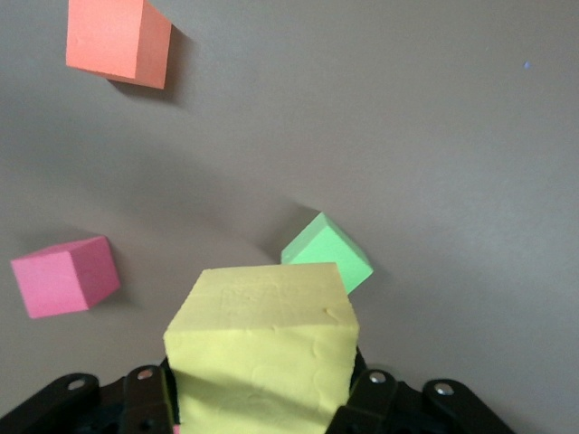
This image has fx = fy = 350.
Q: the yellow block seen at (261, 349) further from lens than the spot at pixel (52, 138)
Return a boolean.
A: false
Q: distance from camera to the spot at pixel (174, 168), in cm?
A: 35.9 cm
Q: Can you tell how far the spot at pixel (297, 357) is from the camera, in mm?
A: 115 mm
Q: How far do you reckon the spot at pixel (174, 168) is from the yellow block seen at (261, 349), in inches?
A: 11.3 in
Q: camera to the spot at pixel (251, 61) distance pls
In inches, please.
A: 13.2 in
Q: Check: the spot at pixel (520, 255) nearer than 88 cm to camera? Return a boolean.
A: true
